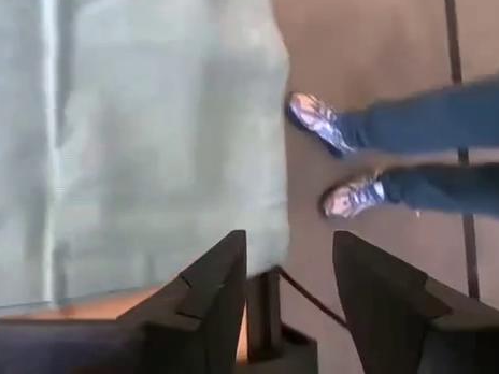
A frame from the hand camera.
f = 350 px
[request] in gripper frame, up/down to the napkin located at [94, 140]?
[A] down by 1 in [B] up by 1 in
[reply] B
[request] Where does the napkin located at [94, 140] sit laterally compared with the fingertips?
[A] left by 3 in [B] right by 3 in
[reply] A
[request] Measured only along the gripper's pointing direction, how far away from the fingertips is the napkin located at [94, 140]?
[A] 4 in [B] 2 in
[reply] B
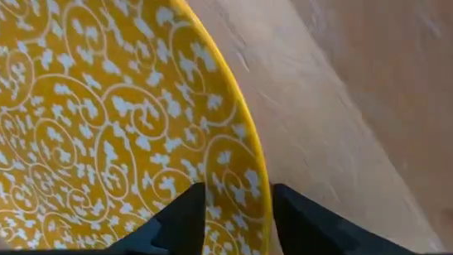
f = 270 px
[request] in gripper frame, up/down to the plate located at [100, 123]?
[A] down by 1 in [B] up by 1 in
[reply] B
